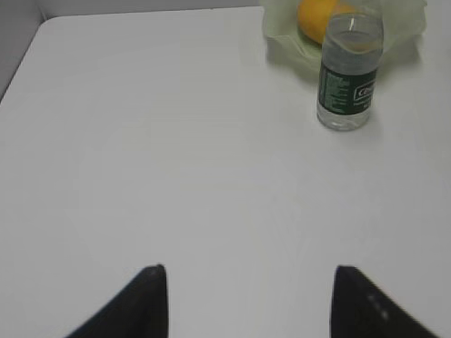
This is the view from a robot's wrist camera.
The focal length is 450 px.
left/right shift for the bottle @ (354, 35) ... Right: 0.104 meters
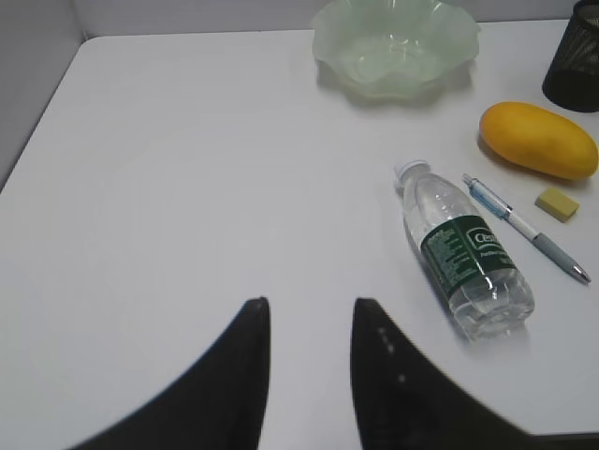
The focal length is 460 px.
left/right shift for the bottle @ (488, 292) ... Right: 0.135 meters
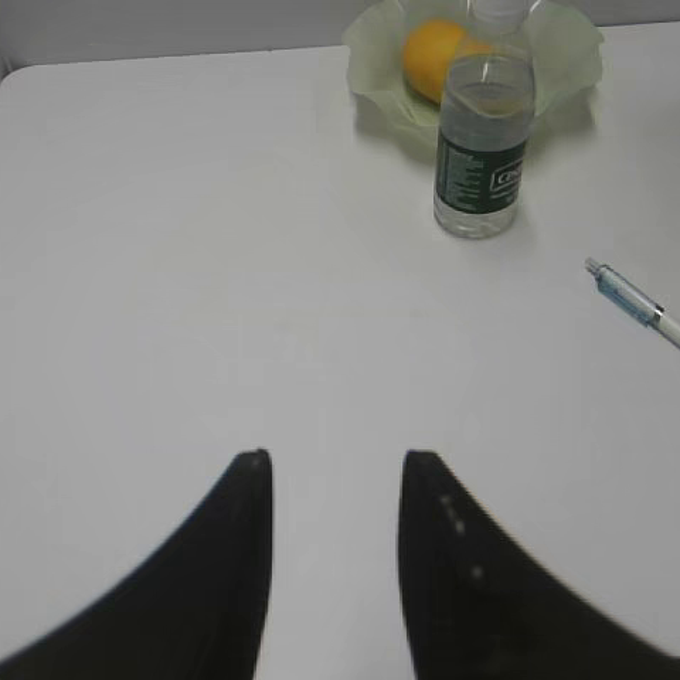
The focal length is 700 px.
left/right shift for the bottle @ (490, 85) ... Right: 0.099 meters
